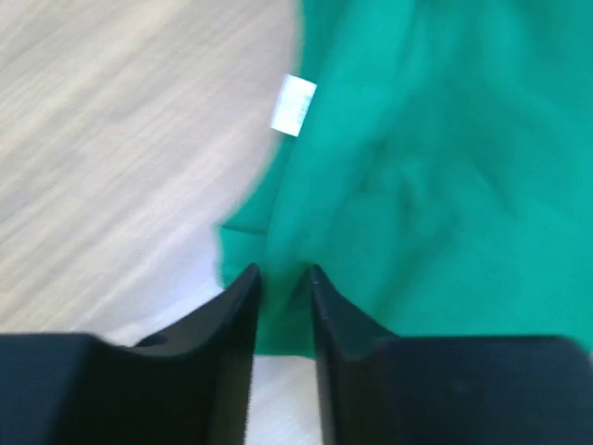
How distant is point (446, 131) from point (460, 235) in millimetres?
57

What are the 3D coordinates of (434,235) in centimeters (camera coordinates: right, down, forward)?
(7.0, 0.4, 18.9)

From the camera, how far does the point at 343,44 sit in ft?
0.609

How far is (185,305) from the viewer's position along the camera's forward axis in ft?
0.698

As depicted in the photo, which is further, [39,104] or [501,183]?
[39,104]

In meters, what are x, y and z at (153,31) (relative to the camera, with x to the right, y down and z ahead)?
(-0.089, -0.119, 0.218)

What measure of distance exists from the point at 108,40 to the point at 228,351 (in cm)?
22.1

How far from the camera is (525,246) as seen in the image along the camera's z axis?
0.627 ft

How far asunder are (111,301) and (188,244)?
58 millimetres

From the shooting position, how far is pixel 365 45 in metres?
0.186

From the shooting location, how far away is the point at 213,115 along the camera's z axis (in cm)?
21.5

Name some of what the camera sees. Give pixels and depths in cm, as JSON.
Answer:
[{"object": "white neck tag", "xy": [294, 104], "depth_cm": 20.5}]

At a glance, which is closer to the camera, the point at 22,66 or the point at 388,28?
the point at 388,28

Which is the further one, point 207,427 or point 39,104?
point 39,104

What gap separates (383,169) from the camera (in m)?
0.195

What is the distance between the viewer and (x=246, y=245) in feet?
0.672

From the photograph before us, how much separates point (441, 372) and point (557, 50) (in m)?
0.229

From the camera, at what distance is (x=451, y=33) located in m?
0.197
